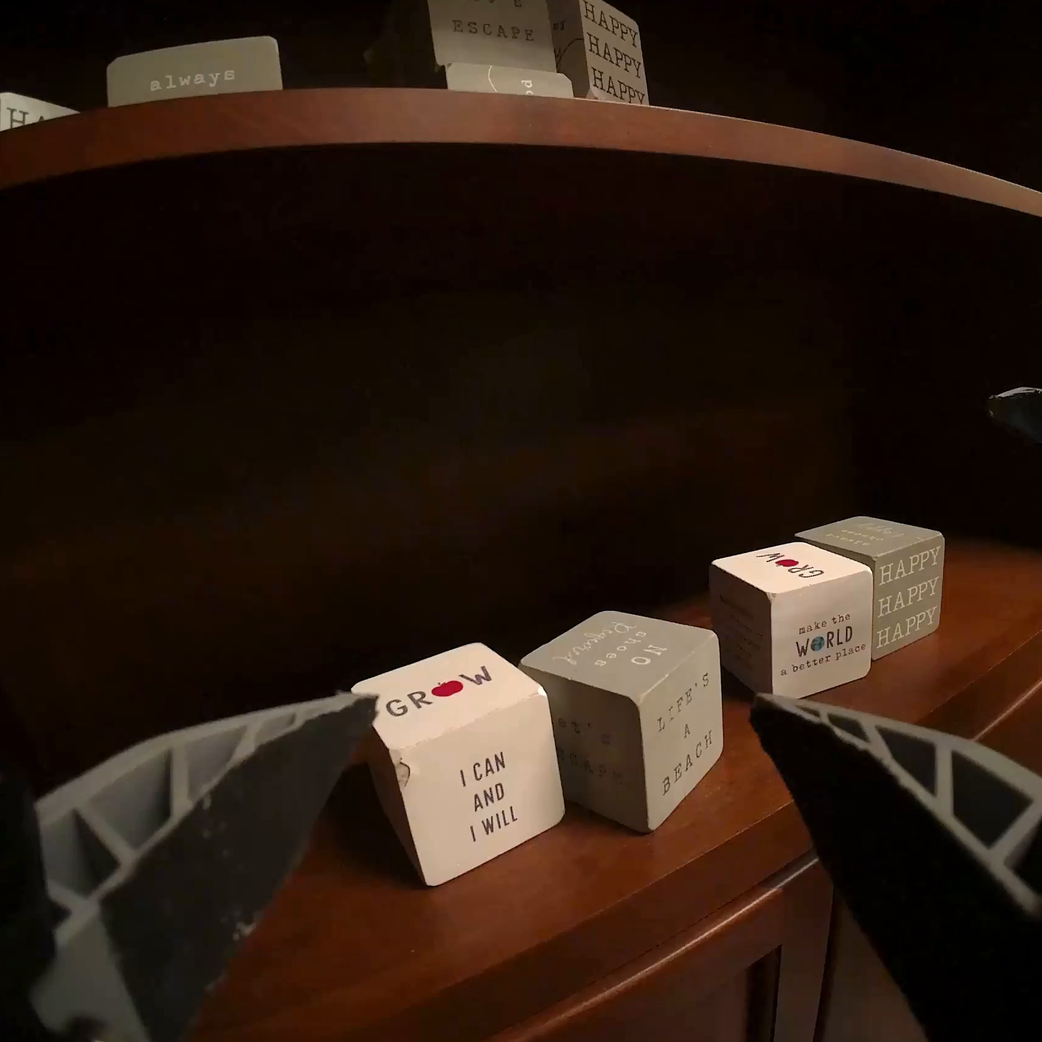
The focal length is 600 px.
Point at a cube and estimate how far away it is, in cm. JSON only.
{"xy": [630, 682], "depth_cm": 27.0}
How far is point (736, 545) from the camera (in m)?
0.63
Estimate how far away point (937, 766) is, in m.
0.07
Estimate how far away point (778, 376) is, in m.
0.61
